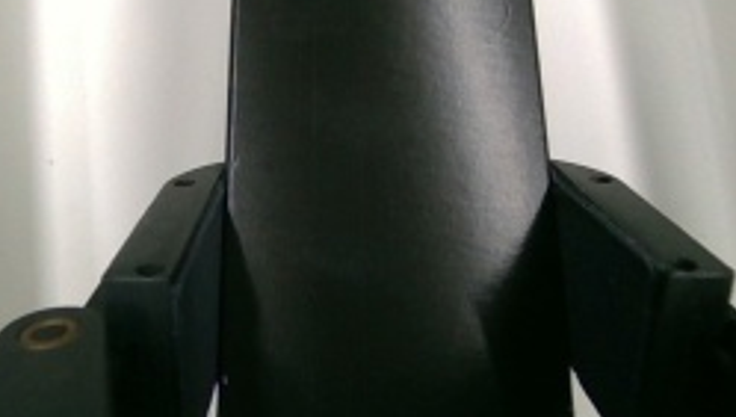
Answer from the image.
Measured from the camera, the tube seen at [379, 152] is 0.090 meters away.
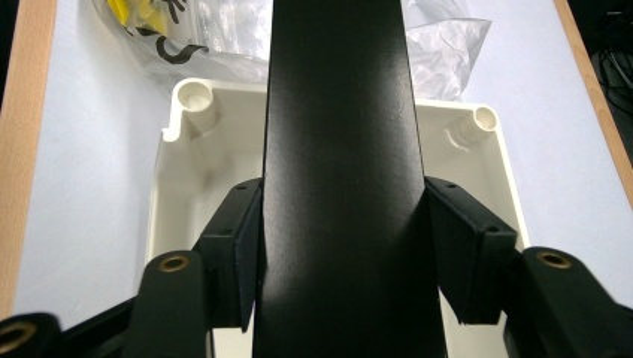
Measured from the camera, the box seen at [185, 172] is 0.195 meters away.
